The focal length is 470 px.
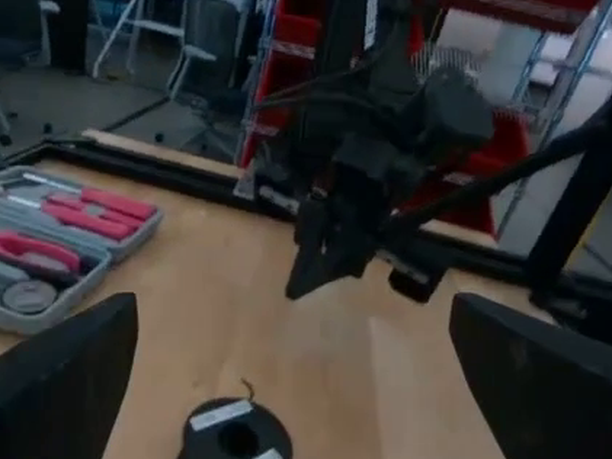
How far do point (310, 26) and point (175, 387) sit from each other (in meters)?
1.60

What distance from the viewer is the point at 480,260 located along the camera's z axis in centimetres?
68.9

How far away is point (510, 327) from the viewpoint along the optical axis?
0.297ft

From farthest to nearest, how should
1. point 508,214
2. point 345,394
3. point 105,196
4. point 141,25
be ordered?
point 141,25, point 508,214, point 105,196, point 345,394

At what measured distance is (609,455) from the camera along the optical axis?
0.232 feet

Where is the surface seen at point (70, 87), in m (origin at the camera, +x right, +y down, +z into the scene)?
(-1.849, -1.116, 3.514)

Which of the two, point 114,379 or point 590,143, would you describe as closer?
point 114,379

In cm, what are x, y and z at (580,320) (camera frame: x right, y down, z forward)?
(36.4, 12.2, 66.9)

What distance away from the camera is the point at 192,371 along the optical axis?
14.30 inches

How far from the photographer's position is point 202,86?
3.02 metres

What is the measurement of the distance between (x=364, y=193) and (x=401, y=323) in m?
0.18

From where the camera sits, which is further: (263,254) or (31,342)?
(263,254)

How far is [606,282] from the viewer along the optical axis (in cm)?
73.6

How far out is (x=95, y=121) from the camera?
293.9 cm

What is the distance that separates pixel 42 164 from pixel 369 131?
45.6 cm

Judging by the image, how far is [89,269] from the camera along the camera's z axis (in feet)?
1.39

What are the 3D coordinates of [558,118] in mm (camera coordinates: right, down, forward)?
(974, -431, 1942)

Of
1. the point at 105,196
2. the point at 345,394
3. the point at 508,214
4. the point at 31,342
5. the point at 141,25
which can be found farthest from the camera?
the point at 141,25

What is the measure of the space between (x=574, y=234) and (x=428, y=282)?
35.3 cm

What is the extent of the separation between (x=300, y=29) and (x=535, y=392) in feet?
5.88

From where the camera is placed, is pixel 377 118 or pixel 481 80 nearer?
pixel 377 118

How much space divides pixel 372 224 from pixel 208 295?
176 millimetres

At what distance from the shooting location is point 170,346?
0.38 metres
